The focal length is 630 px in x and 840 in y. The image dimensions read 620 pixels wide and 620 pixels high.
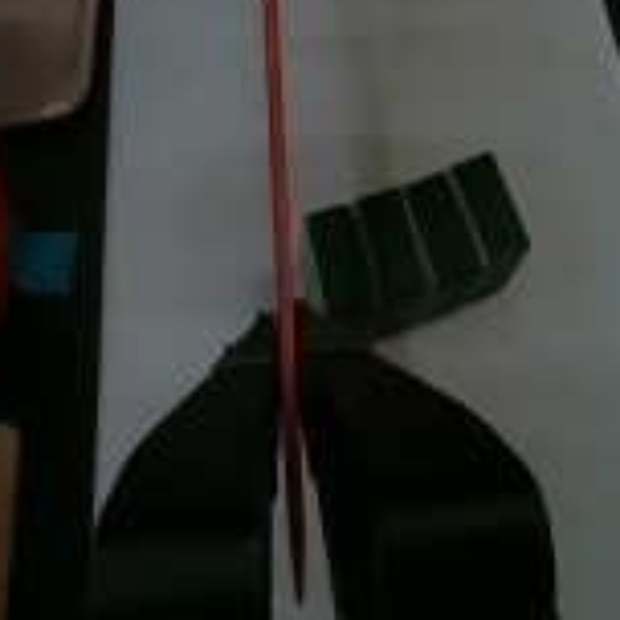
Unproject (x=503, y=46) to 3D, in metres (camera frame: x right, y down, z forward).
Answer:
(0.099, -0.102, 0.321)

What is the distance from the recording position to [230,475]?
0.268 feet

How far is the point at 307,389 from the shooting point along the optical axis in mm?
113

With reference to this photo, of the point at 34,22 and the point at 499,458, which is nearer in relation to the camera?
the point at 499,458

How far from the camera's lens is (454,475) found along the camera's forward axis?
0.263 ft

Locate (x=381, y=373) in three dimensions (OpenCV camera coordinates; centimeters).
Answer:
(1.2, 0.8, 10.6)

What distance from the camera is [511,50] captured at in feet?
1.05

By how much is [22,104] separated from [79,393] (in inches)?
4.84

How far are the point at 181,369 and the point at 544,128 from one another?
0.19m

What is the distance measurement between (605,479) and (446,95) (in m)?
0.15

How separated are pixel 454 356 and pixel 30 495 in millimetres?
177

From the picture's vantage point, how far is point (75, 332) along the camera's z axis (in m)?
0.27

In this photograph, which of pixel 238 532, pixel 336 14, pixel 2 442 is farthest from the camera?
pixel 336 14

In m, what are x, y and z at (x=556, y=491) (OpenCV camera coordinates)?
(0.095, 0.052, 0.255)

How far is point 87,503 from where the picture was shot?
0.25m

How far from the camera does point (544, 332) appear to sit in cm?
27.5

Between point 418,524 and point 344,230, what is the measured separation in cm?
17.1

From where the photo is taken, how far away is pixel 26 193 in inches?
11.51

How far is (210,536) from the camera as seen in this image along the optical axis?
7.3 centimetres

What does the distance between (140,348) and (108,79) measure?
115 mm

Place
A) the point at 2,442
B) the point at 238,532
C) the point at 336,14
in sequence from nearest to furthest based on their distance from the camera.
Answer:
1. the point at 238,532
2. the point at 2,442
3. the point at 336,14

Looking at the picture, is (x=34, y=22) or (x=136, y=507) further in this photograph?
(x=34, y=22)
